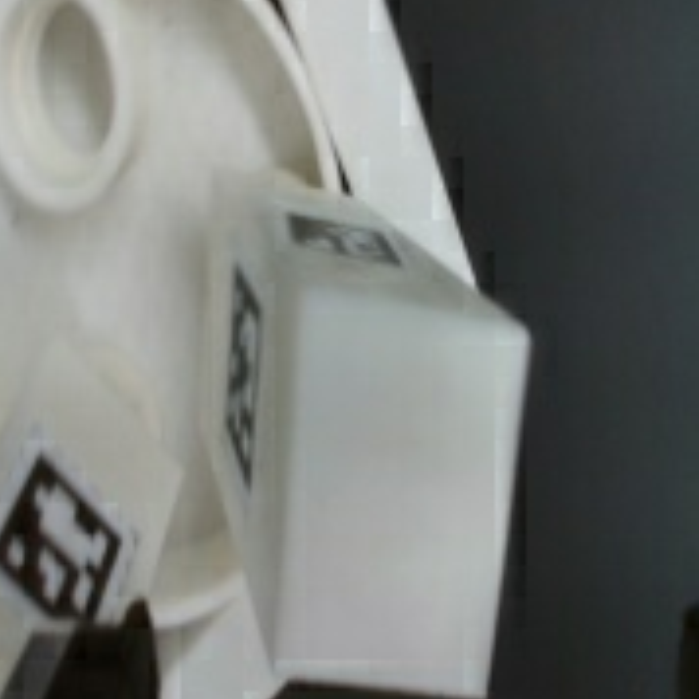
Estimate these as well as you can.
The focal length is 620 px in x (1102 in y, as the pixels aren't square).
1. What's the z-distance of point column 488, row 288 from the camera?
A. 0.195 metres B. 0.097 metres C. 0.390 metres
A
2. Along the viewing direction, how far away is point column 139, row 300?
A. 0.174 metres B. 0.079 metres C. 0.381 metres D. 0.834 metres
A
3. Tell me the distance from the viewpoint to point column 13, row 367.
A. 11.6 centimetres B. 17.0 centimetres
B
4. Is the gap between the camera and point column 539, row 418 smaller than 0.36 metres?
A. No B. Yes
B
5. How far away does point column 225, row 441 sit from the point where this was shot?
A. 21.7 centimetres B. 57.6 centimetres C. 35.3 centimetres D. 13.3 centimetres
D
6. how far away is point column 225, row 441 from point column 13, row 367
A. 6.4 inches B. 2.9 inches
B
